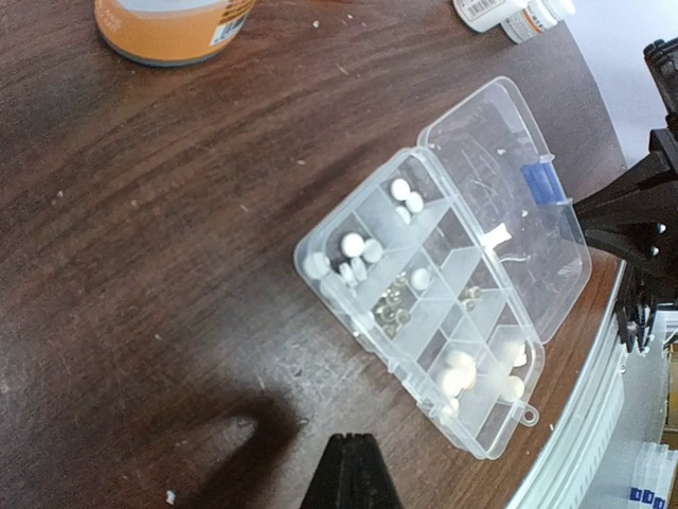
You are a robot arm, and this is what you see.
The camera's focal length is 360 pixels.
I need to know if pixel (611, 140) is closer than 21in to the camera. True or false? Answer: true
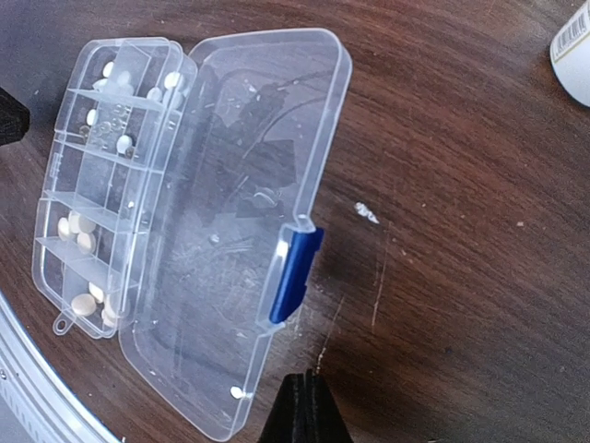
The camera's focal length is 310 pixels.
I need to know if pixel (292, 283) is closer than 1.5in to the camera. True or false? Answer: false
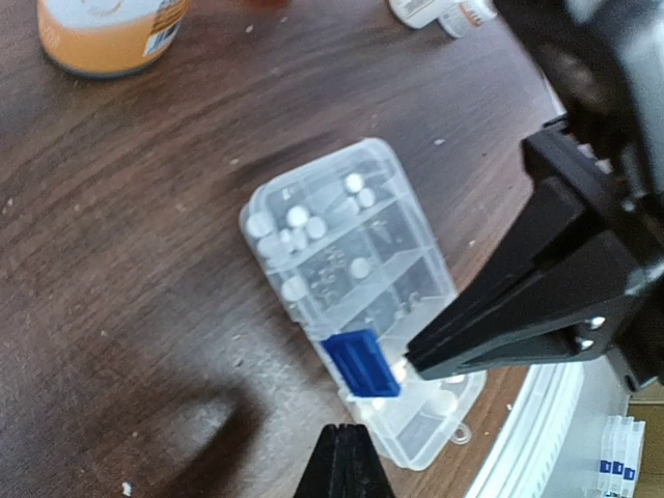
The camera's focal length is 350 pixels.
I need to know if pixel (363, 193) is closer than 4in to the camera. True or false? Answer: false
